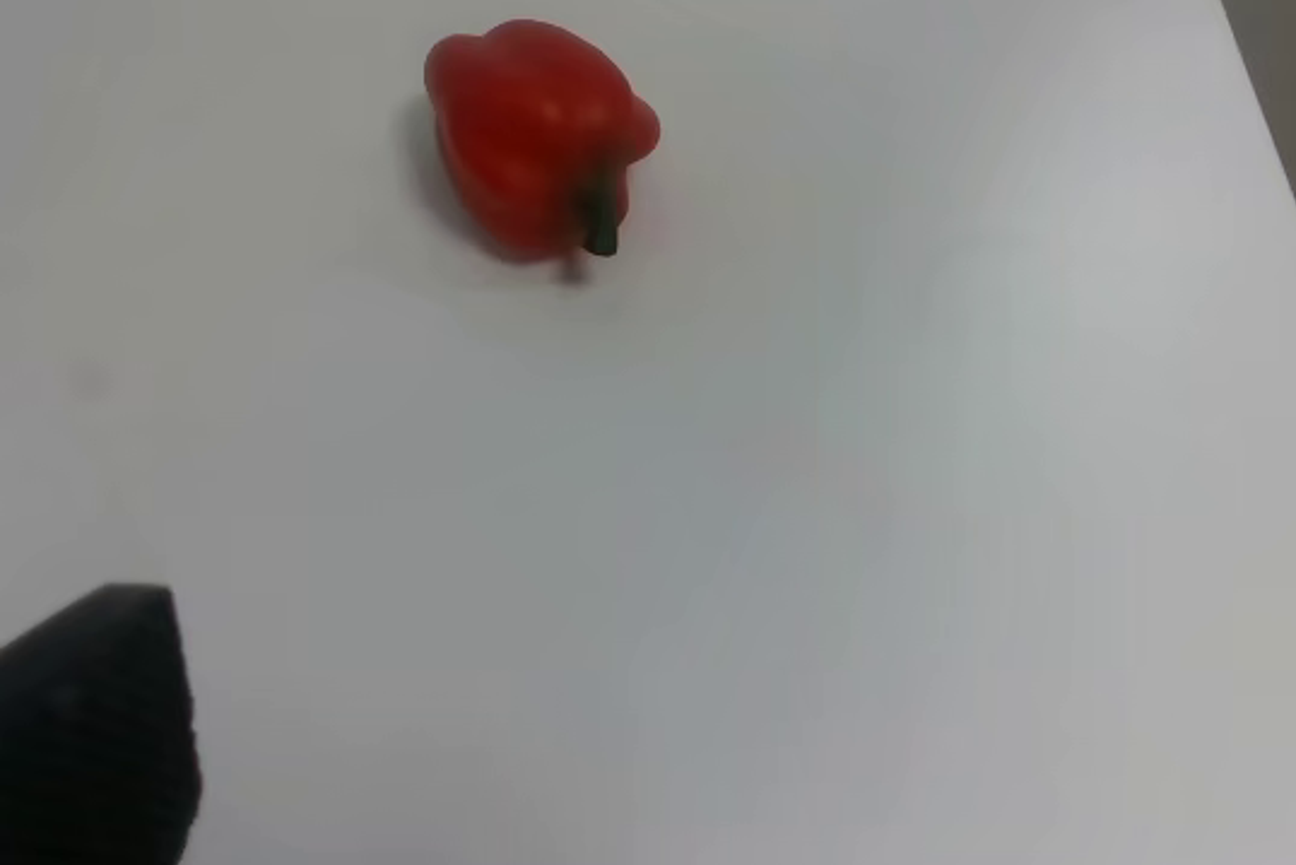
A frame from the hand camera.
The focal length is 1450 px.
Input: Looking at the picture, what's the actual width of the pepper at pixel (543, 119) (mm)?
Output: 62 mm
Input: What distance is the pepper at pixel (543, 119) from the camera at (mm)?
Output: 404 mm
